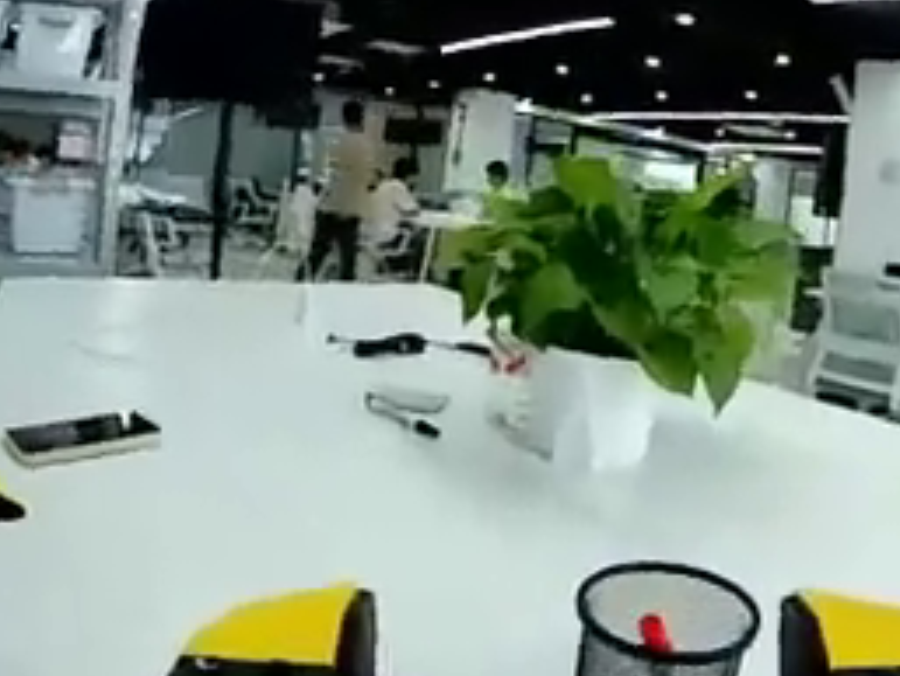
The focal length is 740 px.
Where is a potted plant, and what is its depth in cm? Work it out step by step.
Position in the image: (625, 285)
Endpoints: (561, 159), (691, 395)
Size in the image = sqrt((691 - 561)^2 + (395 - 159)^2) = 269 px
Real size: about 26.6 cm
Depth = focal length * real size / size in the image = 740 * 26.6 / 269 = 73.2 cm
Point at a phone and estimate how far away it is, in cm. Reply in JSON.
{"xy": [96, 436], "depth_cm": 60.5}
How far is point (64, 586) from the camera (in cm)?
37.4
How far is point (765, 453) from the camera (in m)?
0.89
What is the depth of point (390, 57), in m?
5.45
